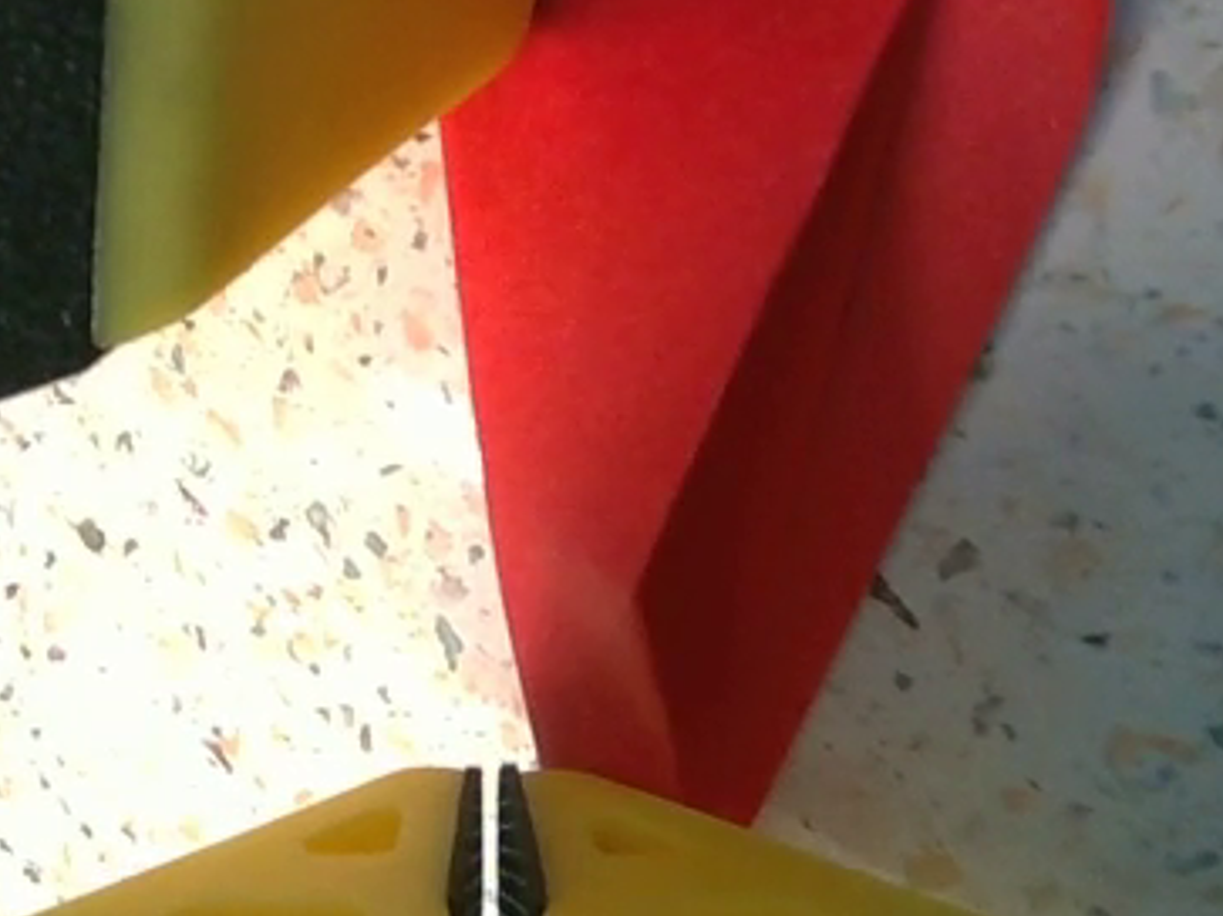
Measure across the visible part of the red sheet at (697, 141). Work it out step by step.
Real span ≈ 4.2 cm
Opposite edges: (450, 181), (1092, 80)
Span in pixels = sqrt((1092 - 450)^2 + (181 - 80)^2) = 650 px
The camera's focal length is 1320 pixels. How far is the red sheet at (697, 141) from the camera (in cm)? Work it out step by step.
Depth = focal length * real span / span in pixels = 1320 * 4.2 / 650 = 8.5 cm
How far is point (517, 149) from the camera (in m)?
0.09
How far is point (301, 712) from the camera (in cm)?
11.8
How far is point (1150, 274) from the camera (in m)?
0.07
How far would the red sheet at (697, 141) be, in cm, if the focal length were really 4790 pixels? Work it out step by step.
Depth = focal length * real span / span in pixels = 4790 * 4.2 / 650 = 31.0 cm
